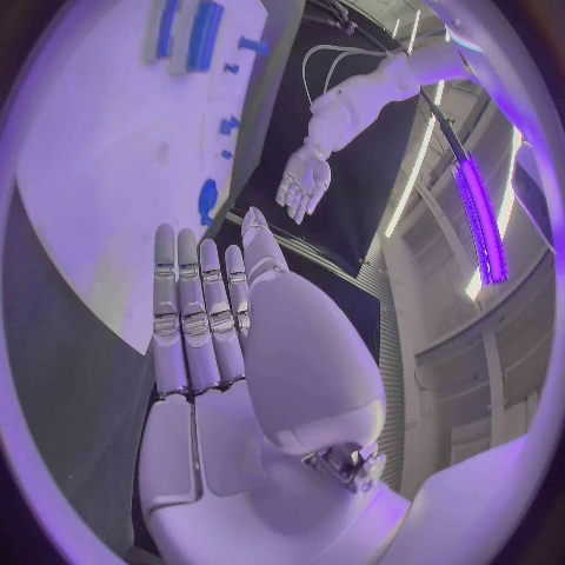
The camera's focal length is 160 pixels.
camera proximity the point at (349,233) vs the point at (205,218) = the point at (205,218)
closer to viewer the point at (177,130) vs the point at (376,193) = the point at (177,130)
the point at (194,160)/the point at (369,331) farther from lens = the point at (369,331)
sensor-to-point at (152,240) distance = 16.4 cm
